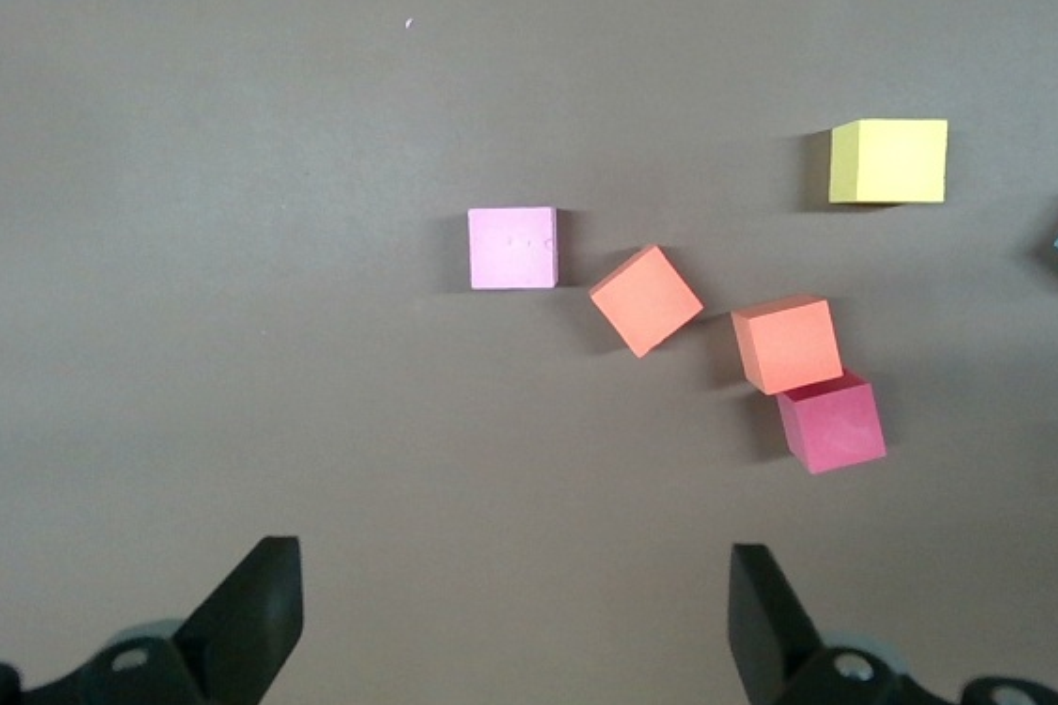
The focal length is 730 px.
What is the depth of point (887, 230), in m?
0.594
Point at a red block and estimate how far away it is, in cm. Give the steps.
Position in the image: (829, 422)
Endpoints: (821, 381), (843, 467)
Apparent size = √((843 − 821)² + (467 − 381)²) = 89 px
True size ≈ 6.7 cm
Depth = focal length × true size / apparent size = 730 × 6.7 / 89 = 55.0 cm
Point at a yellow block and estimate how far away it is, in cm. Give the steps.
Position in the image: (887, 160)
Endpoints: (887, 119), (887, 203)
Apparent size = 203 − 119 = 84 px
True size ≈ 6.1 cm
Depth = focal length × true size / apparent size = 730 × 6.1 / 84 = 53.0 cm
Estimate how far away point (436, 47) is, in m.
0.585
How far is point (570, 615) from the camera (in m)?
0.636
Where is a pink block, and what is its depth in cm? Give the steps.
Position in the image: (515, 247)
Endpoints: (468, 250), (556, 247)
Apparent size = √((556 − 468)² + (250 − 247)²) = 88 px
True size ≈ 6.6 cm
Depth = focal length × true size / apparent size = 730 × 6.6 / 88 = 54.8 cm
